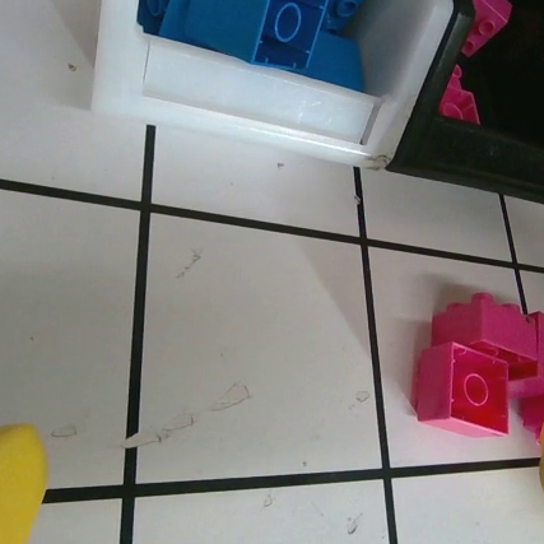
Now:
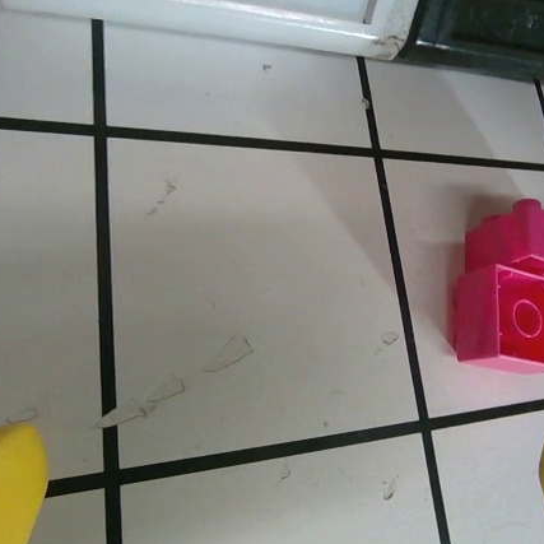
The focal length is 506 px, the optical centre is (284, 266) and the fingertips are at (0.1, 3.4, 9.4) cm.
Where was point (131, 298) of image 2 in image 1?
[158, 344]
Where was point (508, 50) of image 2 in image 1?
[474, 171]
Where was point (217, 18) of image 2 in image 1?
[248, 132]
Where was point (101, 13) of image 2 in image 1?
[162, 126]
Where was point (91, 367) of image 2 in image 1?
[121, 397]
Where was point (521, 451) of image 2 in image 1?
[466, 504]
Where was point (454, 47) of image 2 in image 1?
[430, 166]
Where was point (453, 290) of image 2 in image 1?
[418, 361]
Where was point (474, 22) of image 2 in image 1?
[447, 148]
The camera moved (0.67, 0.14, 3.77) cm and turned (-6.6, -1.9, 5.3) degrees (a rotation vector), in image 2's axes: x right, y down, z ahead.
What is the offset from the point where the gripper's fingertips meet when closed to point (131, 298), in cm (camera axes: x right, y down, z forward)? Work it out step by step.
In image 1: (158, 344)
Lens distortion: small
Corrected for the turn = (158, 344) rotated by (6.6, 1.9, -5.3) degrees = (182, 295)
Disparity in x = 182 - 131 = 51 px
Pixels from centre = 182 - 284 = -102 px
Depth = (focal length * move right - pixels from centre * move ahead) / disparity = (506 * 0.67 - (-102) * 3.77) / 51 = (339.02 - (-384.54)) / 51 = 723.56 / 51 = 14.2 cm
Right of the camera = (x - centre x) * depth / focal length = (131 - 284) * 14.2 / 506 = -4.3 cm
Down from the camera = (y - centre y) * depth / focal length = (298 - 266) * 14.2 / 506 = 0.9 cm
From the fingertips = (right, down, depth) - fingertips = (-4.3, 0.9, 14.2) - (0.1, 3.4, 9.4) = (-4.4, -2.5, 4.8) cm
If I closed now, would that point be between the fingertips? no
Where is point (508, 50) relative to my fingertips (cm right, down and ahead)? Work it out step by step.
In image 1: (474, 171)
Lens distortion: small, but the parallax is too slight for a reliable depth
Depth: about 18.6 cm
Right of the camera: about 8.4 cm
Down from the camera: about -8.0 cm
From the fingertips = (right, down, depth) - fingertips = (8.4, -8.0, 18.6) - (0.1, 3.4, 9.4) = (8.3, -11.4, 9.2) cm
If I closed now, would that point be between the fingertips? no
